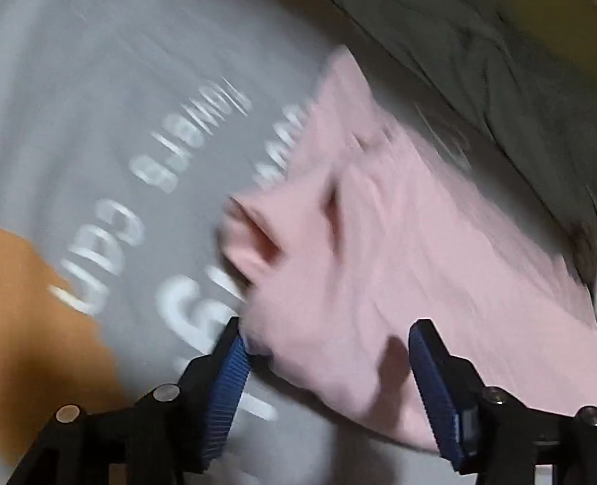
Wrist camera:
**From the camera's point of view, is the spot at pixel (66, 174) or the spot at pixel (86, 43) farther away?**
the spot at pixel (86, 43)

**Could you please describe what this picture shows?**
A crumpled piece of pink fabric lies on a grey surface with white lettering, with the two dark fingers of a gripper in the foreground and darker cloth in the upper right corner.

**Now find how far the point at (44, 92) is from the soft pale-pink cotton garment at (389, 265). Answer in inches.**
7.0 inches

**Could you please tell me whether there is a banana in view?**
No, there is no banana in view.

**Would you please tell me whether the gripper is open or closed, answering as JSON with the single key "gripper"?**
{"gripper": "open"}

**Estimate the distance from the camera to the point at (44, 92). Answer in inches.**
4.5 inches

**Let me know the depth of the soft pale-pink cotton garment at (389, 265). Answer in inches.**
6.3 inches

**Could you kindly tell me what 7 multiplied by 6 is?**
It is 42.

